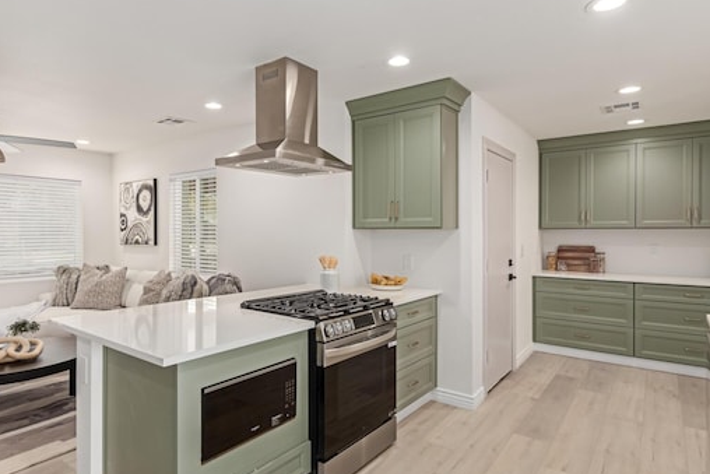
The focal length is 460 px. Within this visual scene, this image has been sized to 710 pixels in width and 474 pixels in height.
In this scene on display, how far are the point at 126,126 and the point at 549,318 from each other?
5.01 m

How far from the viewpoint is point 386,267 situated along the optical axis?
404cm

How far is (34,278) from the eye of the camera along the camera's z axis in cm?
540

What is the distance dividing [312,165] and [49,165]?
449 centimetres

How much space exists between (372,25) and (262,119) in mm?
919

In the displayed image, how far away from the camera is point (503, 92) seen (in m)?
3.59

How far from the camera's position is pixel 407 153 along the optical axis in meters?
3.56

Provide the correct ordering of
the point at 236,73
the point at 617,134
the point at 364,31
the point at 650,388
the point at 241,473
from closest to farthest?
1. the point at 241,473
2. the point at 364,31
3. the point at 236,73
4. the point at 650,388
5. the point at 617,134

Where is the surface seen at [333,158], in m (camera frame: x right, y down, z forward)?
(-0.14, -0.50, 2.93)

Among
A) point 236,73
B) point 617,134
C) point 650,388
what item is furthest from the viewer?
point 617,134

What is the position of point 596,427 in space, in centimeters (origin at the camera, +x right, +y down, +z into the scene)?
(170, 135, 335)

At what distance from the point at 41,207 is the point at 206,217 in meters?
2.23

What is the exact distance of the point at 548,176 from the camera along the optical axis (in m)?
5.46

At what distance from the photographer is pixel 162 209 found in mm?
5594

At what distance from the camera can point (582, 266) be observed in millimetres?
5413

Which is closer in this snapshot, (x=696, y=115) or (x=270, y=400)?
(x=270, y=400)

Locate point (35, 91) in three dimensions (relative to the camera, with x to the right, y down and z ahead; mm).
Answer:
(-2485, -1131, 3408)

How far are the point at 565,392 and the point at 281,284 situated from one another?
268 cm

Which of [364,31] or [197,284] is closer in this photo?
[364,31]

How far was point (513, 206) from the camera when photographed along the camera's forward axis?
451 centimetres

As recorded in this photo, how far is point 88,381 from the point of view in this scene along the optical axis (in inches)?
83.1

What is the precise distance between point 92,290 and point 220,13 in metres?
3.98

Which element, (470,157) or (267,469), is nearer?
(267,469)
